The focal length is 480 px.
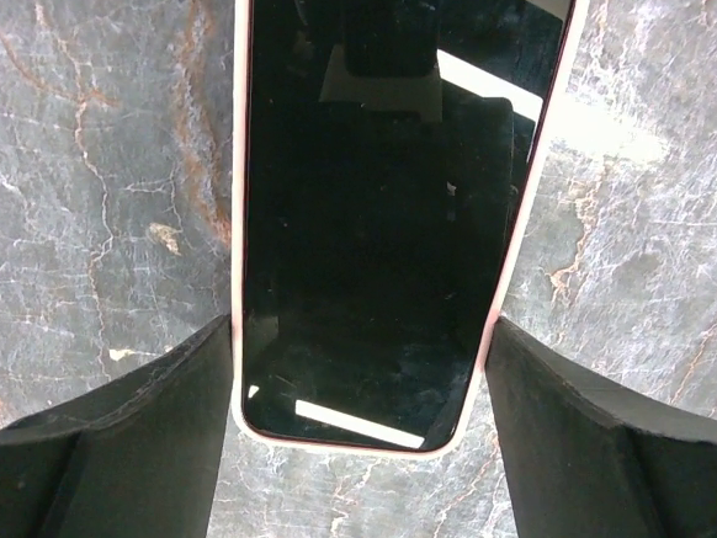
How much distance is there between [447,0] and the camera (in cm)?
10.0

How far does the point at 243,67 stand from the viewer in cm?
10.7

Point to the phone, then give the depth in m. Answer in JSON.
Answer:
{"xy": [394, 198], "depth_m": 0.119}

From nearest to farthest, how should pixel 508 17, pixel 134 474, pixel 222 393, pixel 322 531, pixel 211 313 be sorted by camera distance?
pixel 134 474 → pixel 508 17 → pixel 222 393 → pixel 211 313 → pixel 322 531

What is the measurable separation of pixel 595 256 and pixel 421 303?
0.179 feet

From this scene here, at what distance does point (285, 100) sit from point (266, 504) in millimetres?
155

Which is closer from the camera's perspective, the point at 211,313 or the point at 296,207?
the point at 296,207

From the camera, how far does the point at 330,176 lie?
11.7 cm

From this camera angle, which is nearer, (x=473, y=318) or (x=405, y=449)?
(x=473, y=318)

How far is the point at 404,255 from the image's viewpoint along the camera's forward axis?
0.410 feet

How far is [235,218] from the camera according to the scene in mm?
122

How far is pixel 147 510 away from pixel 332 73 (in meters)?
0.095

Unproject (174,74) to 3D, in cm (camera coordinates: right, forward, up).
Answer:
(-4.6, 12.0, 4.9)

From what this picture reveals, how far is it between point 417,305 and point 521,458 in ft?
0.148

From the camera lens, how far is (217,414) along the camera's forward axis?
0.409 feet

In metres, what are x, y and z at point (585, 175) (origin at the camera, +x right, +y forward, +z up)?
(0.062, 0.129, 0.025)

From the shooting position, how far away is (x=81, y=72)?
0.121m

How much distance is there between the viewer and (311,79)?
10.8 cm
